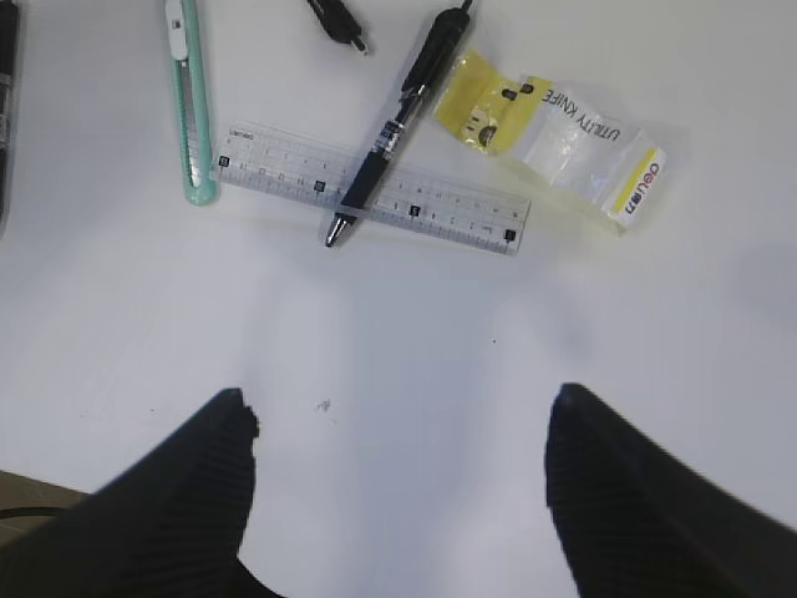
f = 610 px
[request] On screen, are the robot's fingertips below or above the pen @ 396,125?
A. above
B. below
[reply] B
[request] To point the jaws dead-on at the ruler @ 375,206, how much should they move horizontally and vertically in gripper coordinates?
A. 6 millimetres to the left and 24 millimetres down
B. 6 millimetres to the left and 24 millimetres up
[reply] A
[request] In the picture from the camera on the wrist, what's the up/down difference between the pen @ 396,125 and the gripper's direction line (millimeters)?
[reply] 14 millimetres up
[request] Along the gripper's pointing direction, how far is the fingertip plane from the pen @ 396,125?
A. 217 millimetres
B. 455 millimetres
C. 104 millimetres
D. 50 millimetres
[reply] A
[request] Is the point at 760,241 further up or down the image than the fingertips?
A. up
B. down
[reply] A
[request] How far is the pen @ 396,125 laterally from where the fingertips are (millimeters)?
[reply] 5 millimetres to the right
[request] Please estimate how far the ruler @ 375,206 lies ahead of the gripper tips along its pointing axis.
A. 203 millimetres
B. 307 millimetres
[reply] A
